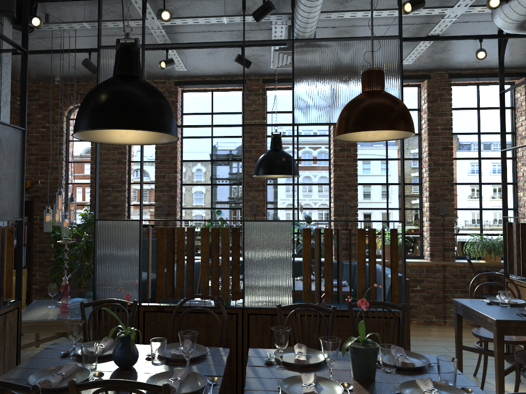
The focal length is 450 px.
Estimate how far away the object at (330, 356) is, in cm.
205.2
